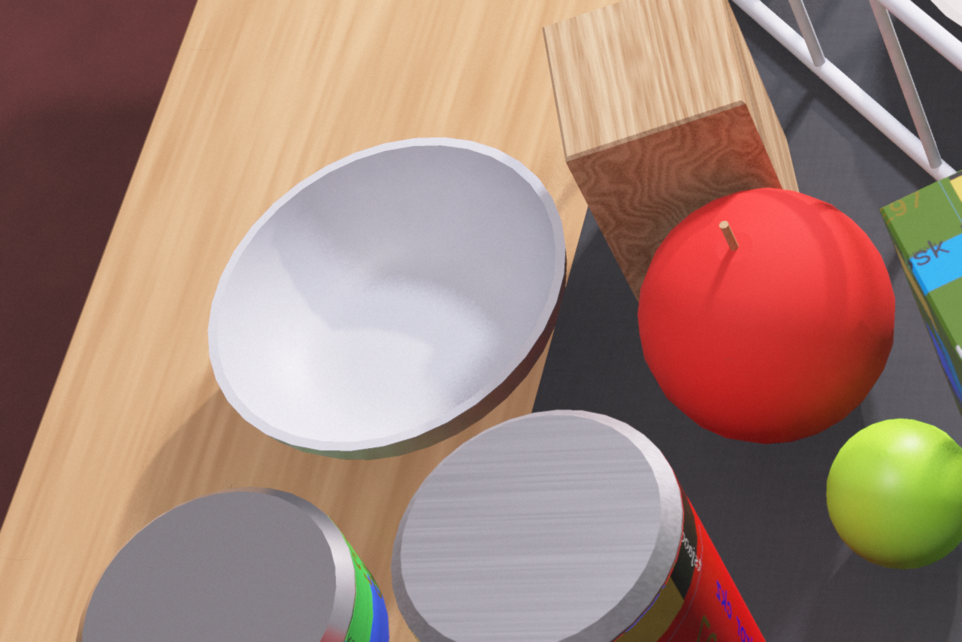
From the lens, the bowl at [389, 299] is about 36.5 inches away.
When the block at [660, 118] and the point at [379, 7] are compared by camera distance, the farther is the point at [379, 7].
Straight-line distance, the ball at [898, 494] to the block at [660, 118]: 4.9 inches.
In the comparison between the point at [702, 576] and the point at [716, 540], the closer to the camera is the point at [702, 576].
